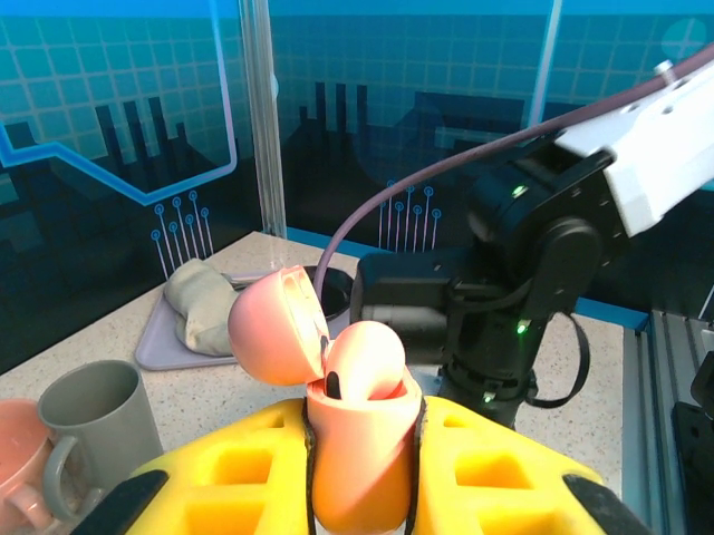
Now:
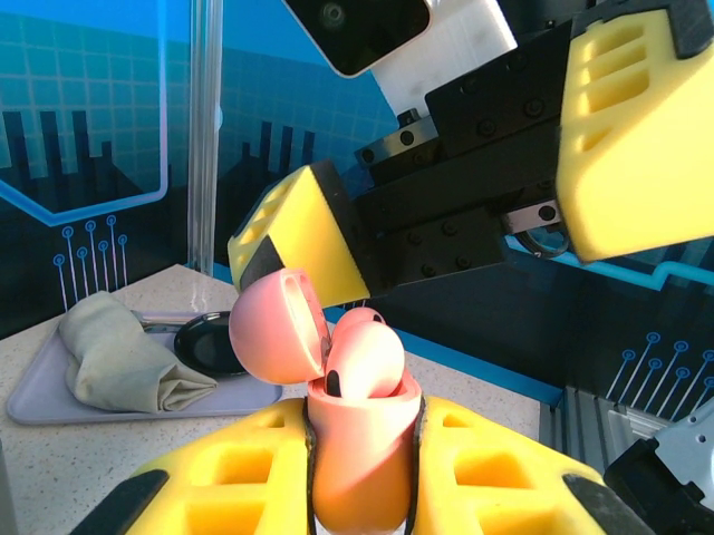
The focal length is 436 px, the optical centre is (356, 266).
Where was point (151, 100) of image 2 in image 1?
[212, 79]
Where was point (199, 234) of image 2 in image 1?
[270, 201]
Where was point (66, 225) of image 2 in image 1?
[157, 203]
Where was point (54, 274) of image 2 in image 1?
[153, 247]
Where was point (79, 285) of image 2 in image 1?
[174, 256]
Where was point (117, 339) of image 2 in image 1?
[213, 297]
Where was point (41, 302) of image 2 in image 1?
[147, 272]
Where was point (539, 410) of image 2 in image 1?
[622, 335]
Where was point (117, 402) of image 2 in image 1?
[221, 348]
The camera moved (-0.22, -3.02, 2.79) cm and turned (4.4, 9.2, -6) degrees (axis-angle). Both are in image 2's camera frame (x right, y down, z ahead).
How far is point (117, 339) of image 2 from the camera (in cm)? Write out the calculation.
In image 1: (213, 297)
Lens distortion: small
Without the rotation = (213, 297) rotated by (-4.4, -9.2, 6) degrees = (124, 314)
Disparity in y = 314 - 339 = -25 px
Pixels from centre = 314 - 266 = 48 px
Depth = (focal length × move down - pixels from centre × move ahead) / disparity = (436 × (-3.02) - 48 × 2.79) / (-25) = (-1316.72 - 133.92) / (-25) = -1450.64 / (-25) = 58.0 cm
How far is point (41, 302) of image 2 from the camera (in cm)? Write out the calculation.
In image 1: (147, 272)
Lens distortion: small
Without the rotation = (147, 272) rotated by (-4.4, -9.2, 6) degrees = (51, 280)
Disparity in y = 280 - 302 = -22 px
Pixels from centre = 280 - 266 = 14 px
Depth = (focal length × move down - pixels from centre × move ahead) / disparity = (436 × (-3.02) - 14 × 2.79) / (-22) = (-1316.72 - 39.06) / (-22) = -1355.78 / (-22) = 61.6 cm
